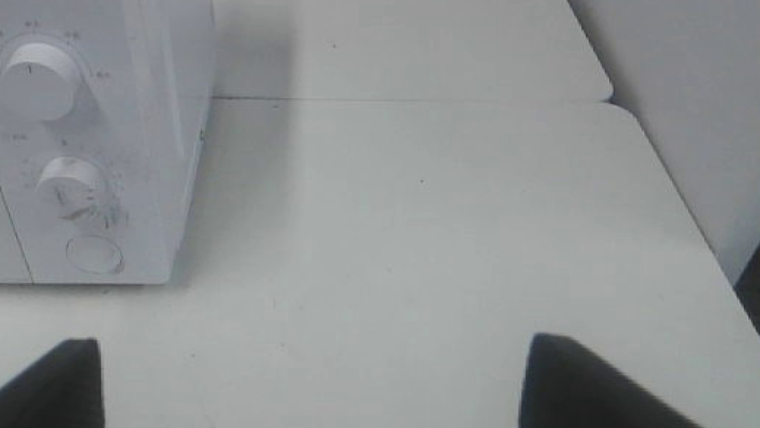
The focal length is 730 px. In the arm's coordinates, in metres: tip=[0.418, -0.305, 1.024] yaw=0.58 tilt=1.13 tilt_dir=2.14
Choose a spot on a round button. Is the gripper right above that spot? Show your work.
Round button: at (95, 255)
Spot straight below the gripper: below the image
Error right in the image ≈ -0.126 m
Error up in the image ≈ 0.246 m
Image right, in the arm's axes = (cos(yaw), sin(yaw)) = (cos(0.58), sin(0.58)) = (0.836, 0.548)
Image up, in the arm's axes = (-sin(yaw), cos(yaw)) = (-0.548, 0.836)
Move = error right * image right + error up * image up = -0.126 * (0.836, 0.548) + 0.246 * (-0.548, 0.836) = (-0.240, 0.137) m
Goal = tip + move = (0.418, -0.305) + (-0.240, 0.137) = (0.178, -0.168) m
Length of the move = sqrt((-0.240)^2 + 0.137^2) = 0.276 m
Lined up (within 0.02 m)? 0.276 >= 0.02, so no
